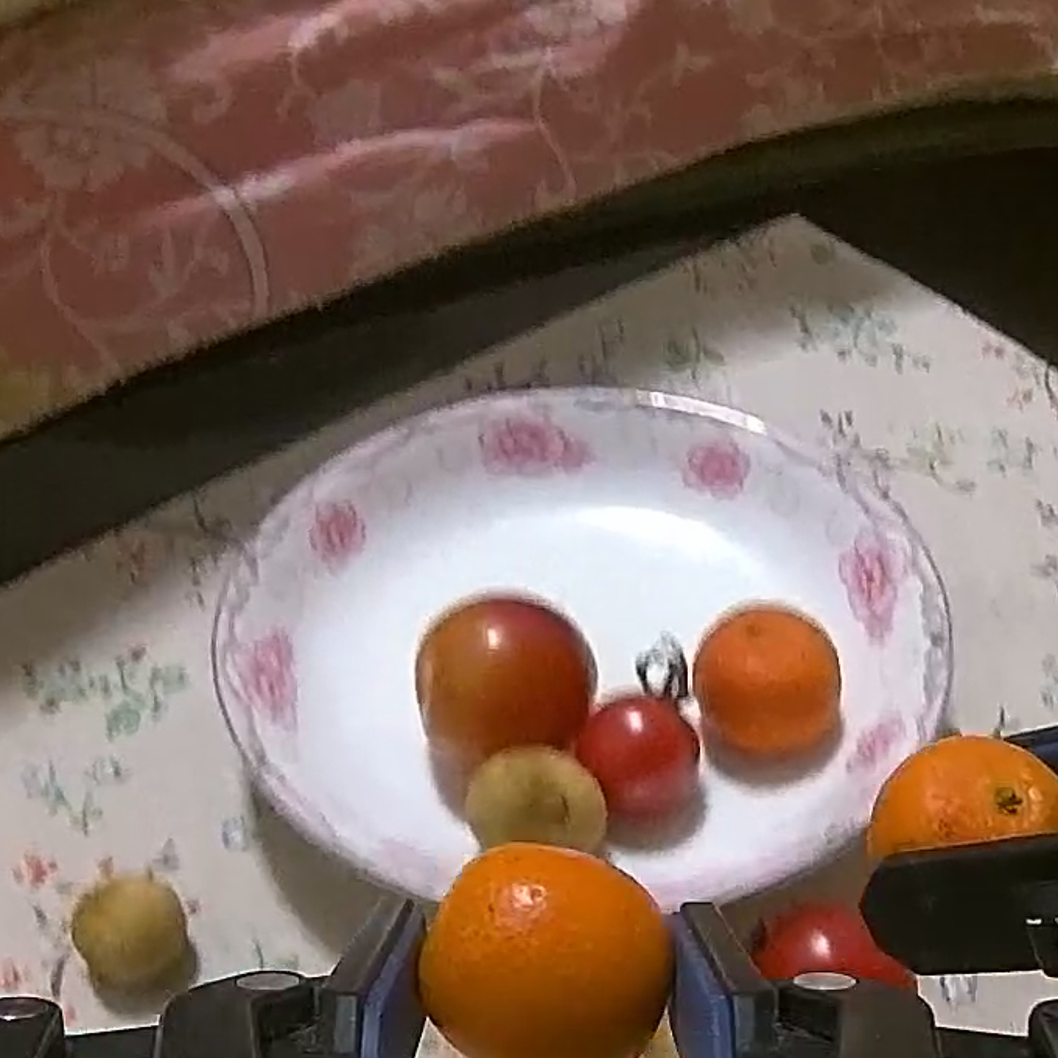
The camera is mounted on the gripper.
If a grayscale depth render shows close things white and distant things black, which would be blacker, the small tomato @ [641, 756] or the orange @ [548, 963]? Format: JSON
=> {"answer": "the small tomato"}
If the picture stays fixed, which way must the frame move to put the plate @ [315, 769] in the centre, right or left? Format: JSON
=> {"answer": "left"}
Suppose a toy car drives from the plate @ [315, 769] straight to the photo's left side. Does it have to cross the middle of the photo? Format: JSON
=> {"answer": "no"}
